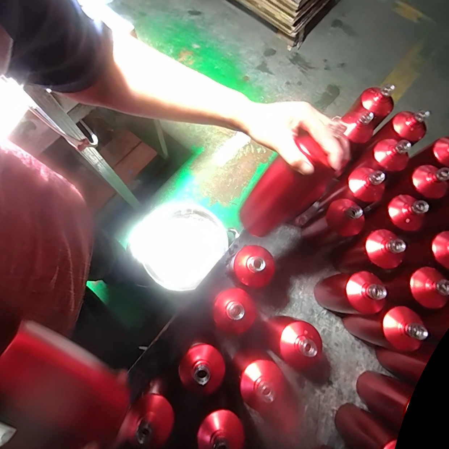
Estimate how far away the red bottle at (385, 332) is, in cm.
55.4
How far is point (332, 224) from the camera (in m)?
0.562
